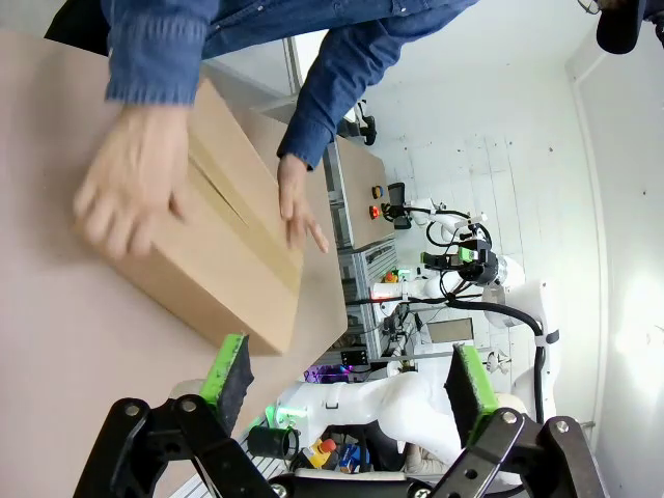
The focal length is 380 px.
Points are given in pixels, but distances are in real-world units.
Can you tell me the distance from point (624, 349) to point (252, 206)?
3.288m

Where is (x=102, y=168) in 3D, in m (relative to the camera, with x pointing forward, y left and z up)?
(0.273, 0.195, 0.073)

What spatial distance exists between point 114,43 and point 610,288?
3.546 metres

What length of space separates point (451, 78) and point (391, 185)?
113.7cm

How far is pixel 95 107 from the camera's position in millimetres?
392

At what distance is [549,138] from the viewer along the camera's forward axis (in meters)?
2.782

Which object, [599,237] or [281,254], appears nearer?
[281,254]

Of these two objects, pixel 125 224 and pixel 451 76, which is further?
pixel 451 76

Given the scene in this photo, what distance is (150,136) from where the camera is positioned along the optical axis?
0.282 metres

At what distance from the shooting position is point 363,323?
1.923 metres

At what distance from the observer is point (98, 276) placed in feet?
1.249

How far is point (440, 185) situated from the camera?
10.322ft

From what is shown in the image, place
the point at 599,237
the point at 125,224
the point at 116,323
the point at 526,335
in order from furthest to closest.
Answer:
the point at 526,335
the point at 599,237
the point at 116,323
the point at 125,224

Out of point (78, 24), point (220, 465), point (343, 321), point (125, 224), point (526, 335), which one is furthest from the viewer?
point (526, 335)

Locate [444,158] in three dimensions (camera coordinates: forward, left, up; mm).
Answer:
(3108, -977, 836)

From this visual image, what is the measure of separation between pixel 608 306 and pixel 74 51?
3714mm

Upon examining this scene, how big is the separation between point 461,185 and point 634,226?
4.970 ft

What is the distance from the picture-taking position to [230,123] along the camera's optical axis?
1.677ft

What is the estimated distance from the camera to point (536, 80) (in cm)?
274.1

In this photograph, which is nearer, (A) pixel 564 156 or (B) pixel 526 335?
(A) pixel 564 156

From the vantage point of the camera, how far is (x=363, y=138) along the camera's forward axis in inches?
123.88

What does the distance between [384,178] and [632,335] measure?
235.5 cm

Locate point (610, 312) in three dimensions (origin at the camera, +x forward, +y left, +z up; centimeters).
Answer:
(266.0, -245.4, -51.4)
